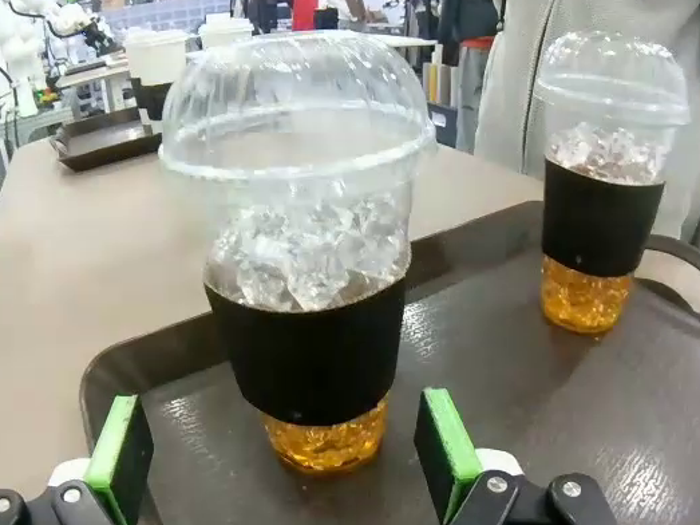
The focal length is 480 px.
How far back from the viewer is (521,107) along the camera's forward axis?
58.3 centimetres

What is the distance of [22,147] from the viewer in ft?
2.63

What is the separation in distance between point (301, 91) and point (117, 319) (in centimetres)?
26.5

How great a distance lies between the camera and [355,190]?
12.6 cm

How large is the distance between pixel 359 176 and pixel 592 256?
187mm

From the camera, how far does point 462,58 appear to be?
2734 mm

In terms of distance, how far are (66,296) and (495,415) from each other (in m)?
0.33

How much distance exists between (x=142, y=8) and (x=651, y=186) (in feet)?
20.56

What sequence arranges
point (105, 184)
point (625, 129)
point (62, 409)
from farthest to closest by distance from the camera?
point (105, 184)
point (62, 409)
point (625, 129)

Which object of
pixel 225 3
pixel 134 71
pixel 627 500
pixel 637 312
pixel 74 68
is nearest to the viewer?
pixel 627 500

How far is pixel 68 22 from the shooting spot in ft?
6.50

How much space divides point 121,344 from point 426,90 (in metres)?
3.61

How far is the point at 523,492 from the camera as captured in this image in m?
0.09

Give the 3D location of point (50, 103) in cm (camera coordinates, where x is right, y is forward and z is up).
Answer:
(-156.3, 209.5, 82.4)

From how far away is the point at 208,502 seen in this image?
19.2 centimetres

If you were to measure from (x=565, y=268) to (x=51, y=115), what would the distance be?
245.4cm

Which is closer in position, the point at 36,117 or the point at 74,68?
the point at 36,117

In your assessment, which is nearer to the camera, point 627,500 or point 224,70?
point 224,70

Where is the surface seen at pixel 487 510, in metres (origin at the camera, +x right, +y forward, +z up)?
(0.026, 0.080, -0.047)

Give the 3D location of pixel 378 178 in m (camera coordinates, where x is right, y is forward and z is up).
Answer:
(0.007, 0.126, 0.022)

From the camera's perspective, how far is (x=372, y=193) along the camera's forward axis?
12.9 centimetres

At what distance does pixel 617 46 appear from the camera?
0.653 ft

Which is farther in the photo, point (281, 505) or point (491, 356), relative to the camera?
point (491, 356)
